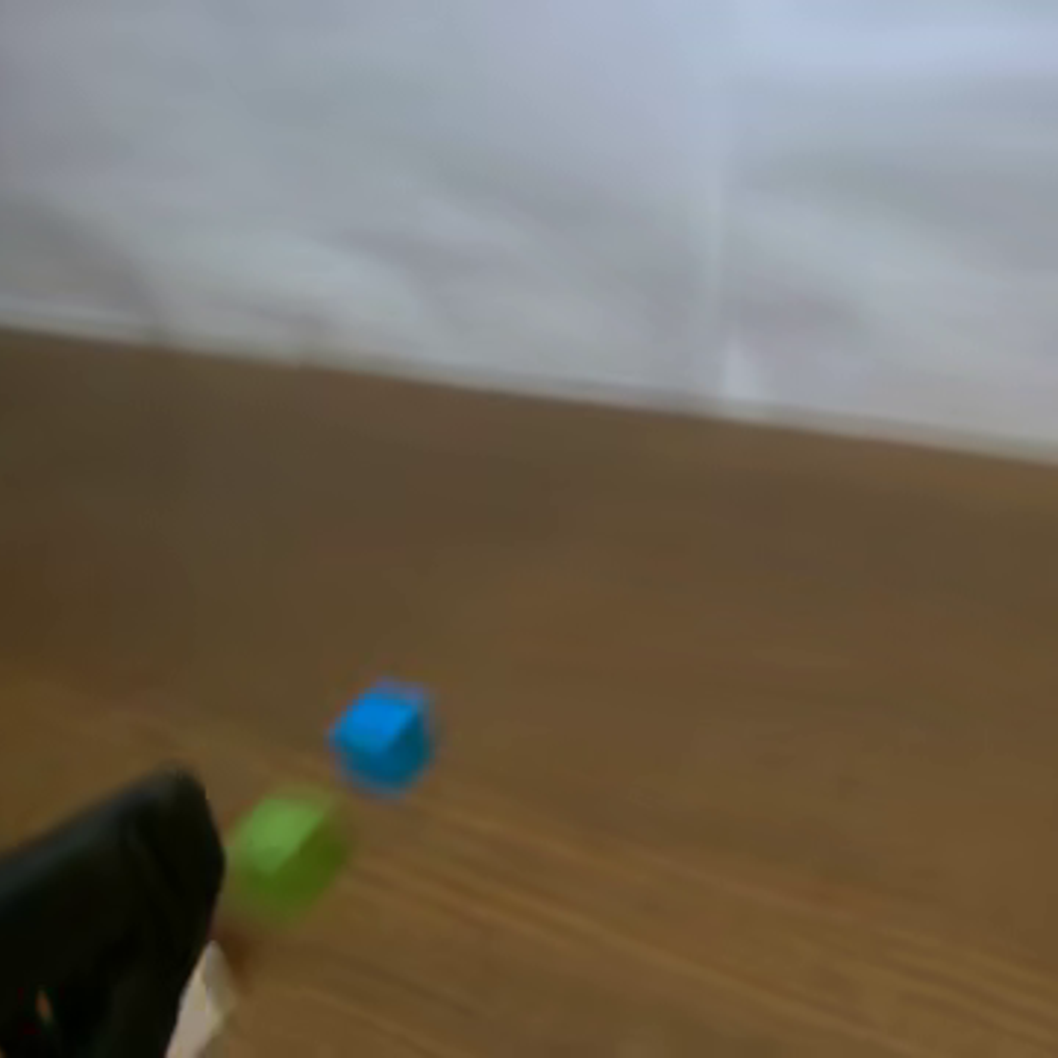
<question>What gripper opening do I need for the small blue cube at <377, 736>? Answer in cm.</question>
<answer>3.7 cm</answer>
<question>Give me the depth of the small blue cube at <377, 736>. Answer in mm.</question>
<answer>378 mm</answer>
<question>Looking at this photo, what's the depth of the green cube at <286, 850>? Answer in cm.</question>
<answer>32.5 cm</answer>
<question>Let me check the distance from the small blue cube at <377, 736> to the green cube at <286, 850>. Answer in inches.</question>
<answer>2.4 in</answer>
